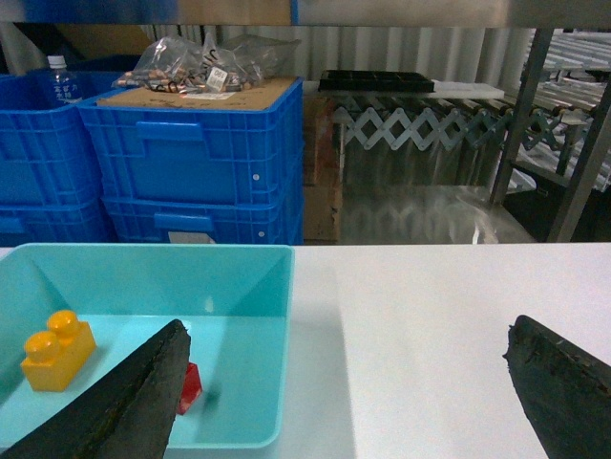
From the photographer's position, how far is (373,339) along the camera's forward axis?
1.494 feet

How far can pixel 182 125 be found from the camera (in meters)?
0.58

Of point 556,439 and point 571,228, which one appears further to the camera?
point 571,228

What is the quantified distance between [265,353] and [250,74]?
2.060ft

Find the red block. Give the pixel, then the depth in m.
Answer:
(192, 387), 0.363 m

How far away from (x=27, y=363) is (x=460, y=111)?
1562 mm

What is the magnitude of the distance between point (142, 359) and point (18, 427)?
38.1 centimetres

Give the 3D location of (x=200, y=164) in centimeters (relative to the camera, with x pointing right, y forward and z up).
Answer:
(-18.1, 62.9, 12.2)

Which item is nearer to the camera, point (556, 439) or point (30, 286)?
point (556, 439)

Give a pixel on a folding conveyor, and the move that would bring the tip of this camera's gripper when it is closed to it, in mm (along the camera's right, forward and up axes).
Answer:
(430, 125), offset (463, 1413, 474)

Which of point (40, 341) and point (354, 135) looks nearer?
point (40, 341)

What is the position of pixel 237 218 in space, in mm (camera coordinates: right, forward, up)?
(-128, 665, 36)

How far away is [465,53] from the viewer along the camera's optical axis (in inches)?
77.78

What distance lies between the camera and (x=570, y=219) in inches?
39.99

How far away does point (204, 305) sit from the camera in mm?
469

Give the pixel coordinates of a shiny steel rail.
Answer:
[401,12]

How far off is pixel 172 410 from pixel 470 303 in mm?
498

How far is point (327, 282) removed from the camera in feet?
1.80

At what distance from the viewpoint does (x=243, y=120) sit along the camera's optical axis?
584 millimetres

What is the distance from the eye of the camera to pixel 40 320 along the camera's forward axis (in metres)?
0.45
